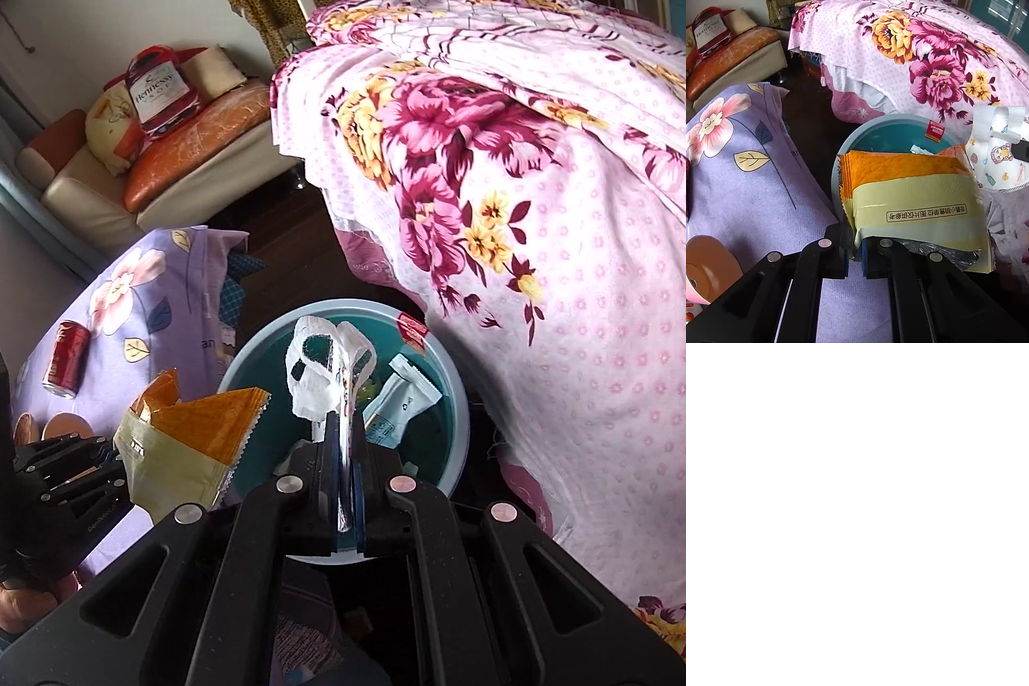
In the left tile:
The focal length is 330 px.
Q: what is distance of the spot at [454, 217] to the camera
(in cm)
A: Looks like 20.3 cm.
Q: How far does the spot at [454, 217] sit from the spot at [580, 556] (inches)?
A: Close to 11.2 in.
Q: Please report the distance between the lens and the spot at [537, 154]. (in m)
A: Its depth is about 0.152 m.
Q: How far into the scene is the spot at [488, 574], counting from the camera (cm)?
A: It's 5.4 cm away.
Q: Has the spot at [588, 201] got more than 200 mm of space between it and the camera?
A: no
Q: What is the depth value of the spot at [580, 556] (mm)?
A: Looks like 165 mm.
